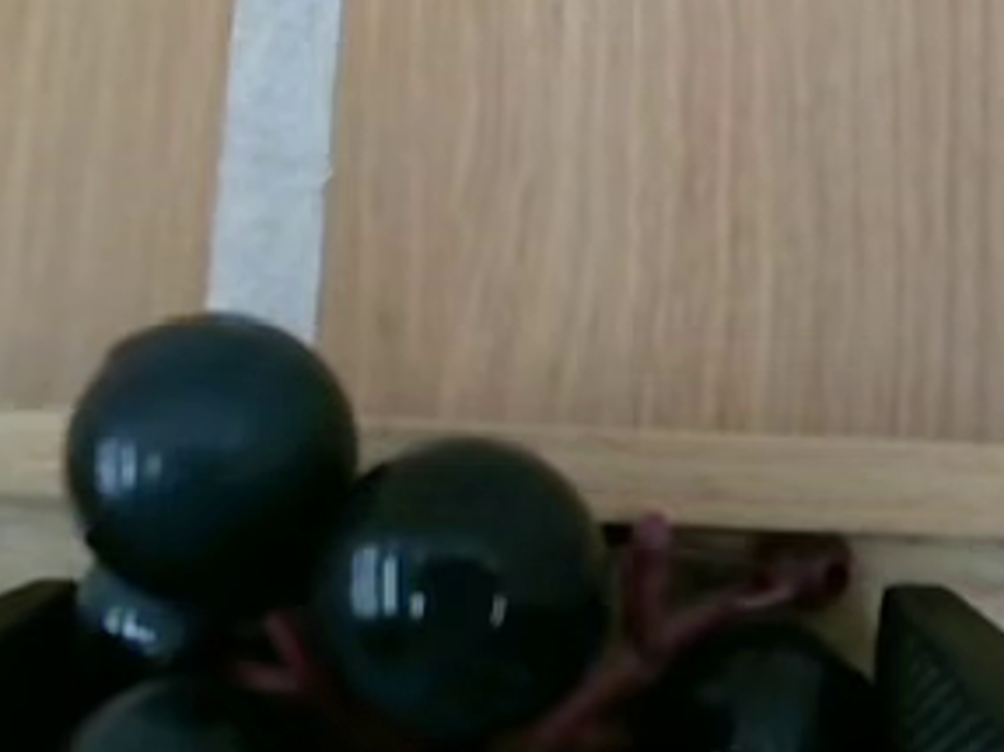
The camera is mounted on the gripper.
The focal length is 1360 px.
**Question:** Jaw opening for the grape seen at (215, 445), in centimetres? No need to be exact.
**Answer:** It measures about 2 cm.

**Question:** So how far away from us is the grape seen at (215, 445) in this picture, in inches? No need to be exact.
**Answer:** Around 3 in.

